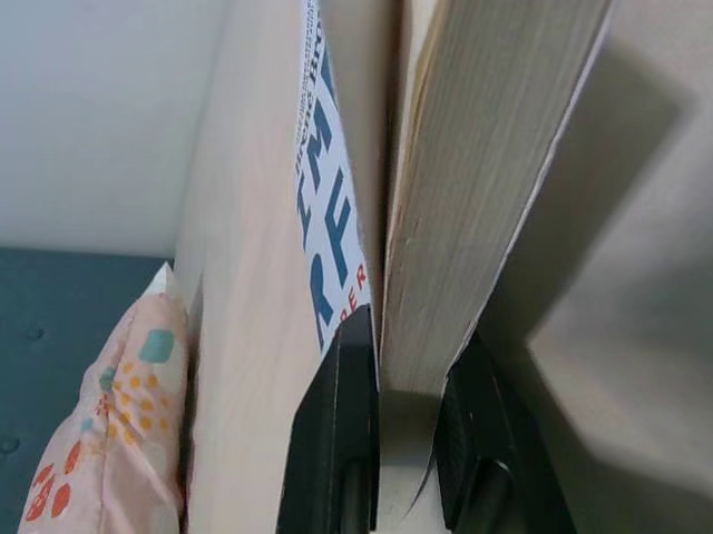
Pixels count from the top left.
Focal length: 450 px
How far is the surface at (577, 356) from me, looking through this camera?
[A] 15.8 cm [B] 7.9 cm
[B] 7.9 cm
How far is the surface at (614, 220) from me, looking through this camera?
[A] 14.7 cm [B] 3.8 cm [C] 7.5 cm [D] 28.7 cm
[C] 7.5 cm
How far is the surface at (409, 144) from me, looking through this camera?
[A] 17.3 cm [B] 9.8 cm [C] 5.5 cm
[C] 5.5 cm
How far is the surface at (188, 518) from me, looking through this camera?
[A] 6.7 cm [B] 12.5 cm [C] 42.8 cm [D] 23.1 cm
[C] 42.8 cm
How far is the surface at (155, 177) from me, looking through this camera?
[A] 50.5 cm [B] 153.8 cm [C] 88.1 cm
[C] 88.1 cm
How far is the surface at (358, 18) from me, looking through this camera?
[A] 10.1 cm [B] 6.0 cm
[B] 6.0 cm
